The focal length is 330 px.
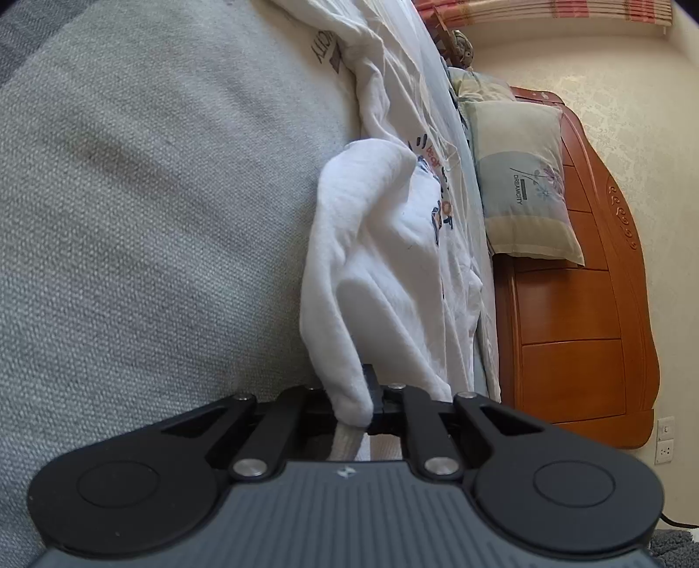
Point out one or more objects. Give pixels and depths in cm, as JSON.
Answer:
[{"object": "wooden headboard", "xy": [576, 341], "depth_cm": 85.9}]

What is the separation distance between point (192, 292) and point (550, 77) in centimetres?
236.0

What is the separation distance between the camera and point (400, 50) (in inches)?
11.95

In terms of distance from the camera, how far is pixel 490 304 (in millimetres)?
801

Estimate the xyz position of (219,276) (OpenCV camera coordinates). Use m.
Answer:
(-0.035, -0.005, 0.086)

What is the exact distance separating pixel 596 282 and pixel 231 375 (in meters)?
1.230

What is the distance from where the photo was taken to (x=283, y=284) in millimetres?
110

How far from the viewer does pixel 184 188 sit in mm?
76

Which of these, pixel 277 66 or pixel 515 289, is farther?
pixel 515 289

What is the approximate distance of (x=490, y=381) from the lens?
630 mm

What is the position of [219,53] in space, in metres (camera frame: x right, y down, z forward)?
(-0.044, -0.084, 0.083)

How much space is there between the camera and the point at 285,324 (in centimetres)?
11.1

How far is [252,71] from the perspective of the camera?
98 millimetres

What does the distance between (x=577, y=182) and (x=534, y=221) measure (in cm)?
51.6

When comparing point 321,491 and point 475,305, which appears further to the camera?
point 475,305

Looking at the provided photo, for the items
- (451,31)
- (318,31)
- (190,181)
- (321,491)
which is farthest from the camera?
(451,31)

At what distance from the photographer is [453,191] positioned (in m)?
0.469

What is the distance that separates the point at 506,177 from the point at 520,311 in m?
0.441
